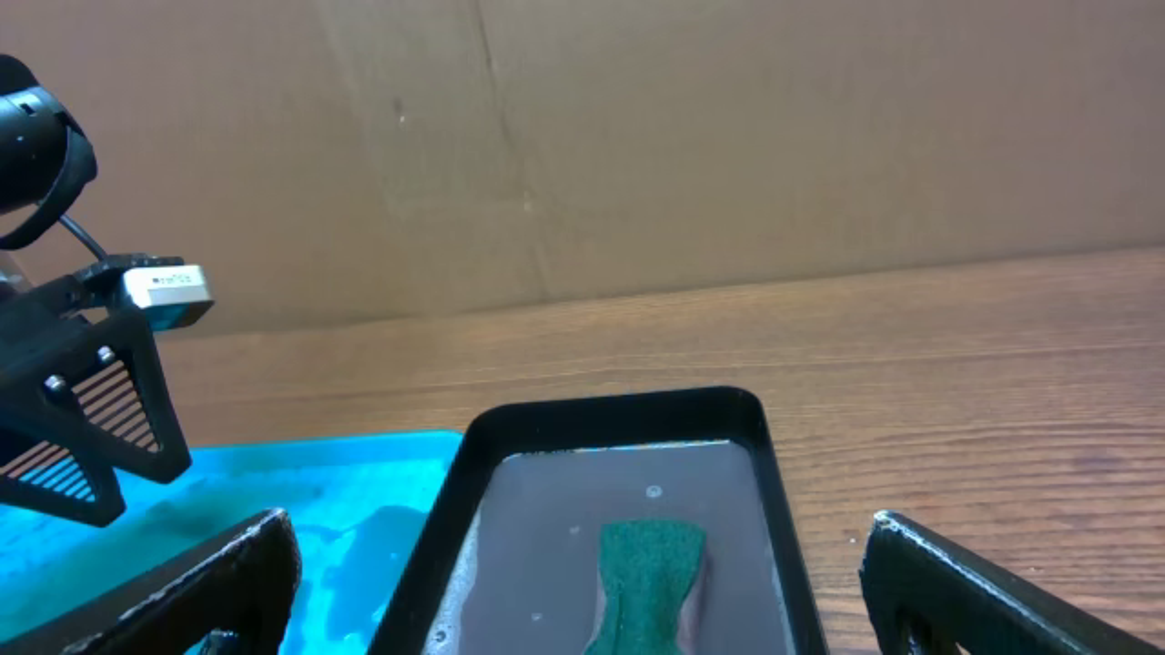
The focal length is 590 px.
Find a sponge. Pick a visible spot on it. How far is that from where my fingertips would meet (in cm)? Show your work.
Where the fingertips would meet: pixel (576, 542), depth ≈ 9.5 cm
Sponge: pixel (648, 566), depth ≈ 27.7 cm
Ahead = object depth - fingertip depth = 27.7 - 9.5 = 18.2 cm
Right of the fingertips ≈ 3.4 cm
Down from the fingertips ≈ 7.9 cm
Straight-line distance = √(ahead² + right² + down²) = √(18.2² + 3.4² + 7.9²) = 20.1 cm
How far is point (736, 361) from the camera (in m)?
0.476
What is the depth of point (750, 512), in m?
0.328
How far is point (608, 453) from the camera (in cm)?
39.5
